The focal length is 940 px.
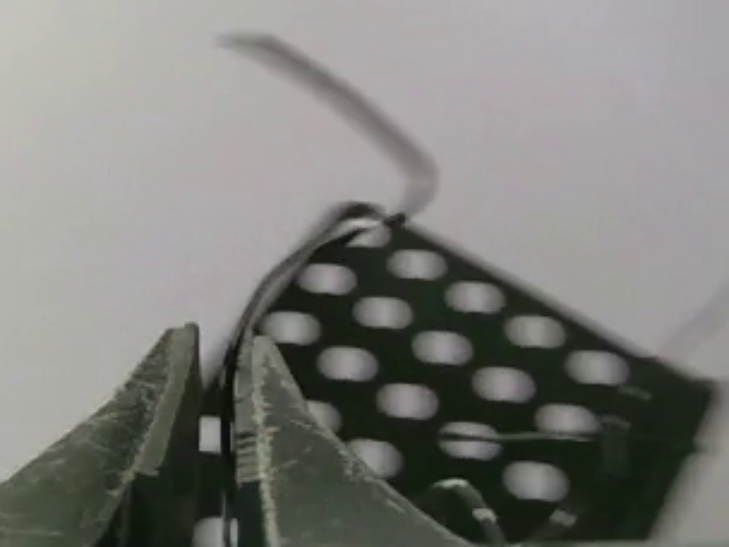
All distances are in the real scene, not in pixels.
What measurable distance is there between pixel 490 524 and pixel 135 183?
0.341 metres

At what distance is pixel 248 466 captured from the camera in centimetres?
9.3

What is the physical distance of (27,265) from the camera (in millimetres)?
630

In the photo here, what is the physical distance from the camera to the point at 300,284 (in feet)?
2.029

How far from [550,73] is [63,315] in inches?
19.85

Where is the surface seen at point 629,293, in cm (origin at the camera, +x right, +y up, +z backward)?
(22.0, -1.5, -81.2)

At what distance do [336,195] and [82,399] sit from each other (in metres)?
0.239

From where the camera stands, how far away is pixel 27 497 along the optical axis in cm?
8.3

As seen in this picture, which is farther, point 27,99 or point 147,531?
point 27,99

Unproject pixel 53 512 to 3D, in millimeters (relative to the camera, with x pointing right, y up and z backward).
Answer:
(-26, -20, -79)

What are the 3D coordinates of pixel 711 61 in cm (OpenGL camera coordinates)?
(33.1, 20.5, -92.0)

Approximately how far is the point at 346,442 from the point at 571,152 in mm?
404

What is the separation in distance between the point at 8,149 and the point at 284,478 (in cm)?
65.8

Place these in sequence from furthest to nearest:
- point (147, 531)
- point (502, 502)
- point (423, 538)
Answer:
point (502, 502) > point (147, 531) > point (423, 538)

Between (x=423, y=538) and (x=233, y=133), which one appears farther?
(x=233, y=133)

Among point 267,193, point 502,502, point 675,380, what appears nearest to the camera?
point 502,502

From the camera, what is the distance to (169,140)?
2.317ft

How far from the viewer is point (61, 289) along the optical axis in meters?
0.623

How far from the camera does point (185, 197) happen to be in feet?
2.215

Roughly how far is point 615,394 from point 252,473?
1.741 feet

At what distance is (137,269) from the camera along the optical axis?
2.090 ft

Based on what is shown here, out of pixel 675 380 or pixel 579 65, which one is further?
pixel 579 65

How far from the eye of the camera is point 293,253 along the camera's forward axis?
0.655 m
